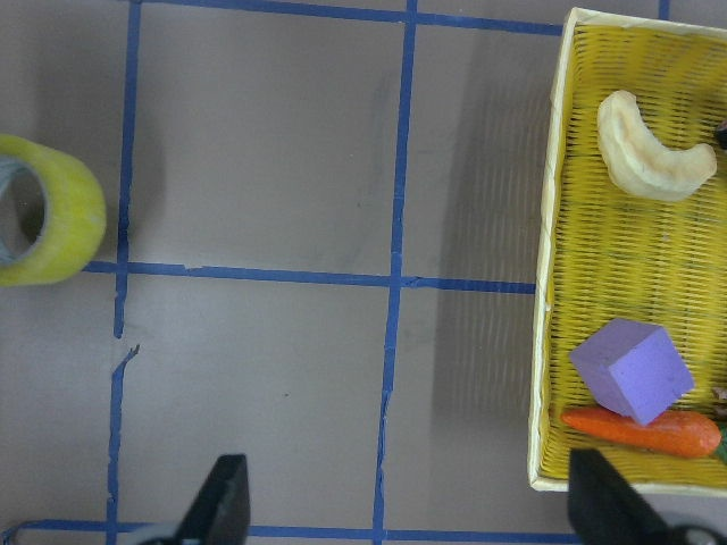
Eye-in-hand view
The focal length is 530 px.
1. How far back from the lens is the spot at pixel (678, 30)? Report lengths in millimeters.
426
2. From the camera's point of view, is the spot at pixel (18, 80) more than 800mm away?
No
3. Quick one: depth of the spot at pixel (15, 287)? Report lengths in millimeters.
464
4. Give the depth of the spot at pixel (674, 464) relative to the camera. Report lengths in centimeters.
45.7
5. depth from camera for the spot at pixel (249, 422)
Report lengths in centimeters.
48.1
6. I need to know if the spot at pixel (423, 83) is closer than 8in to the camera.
No
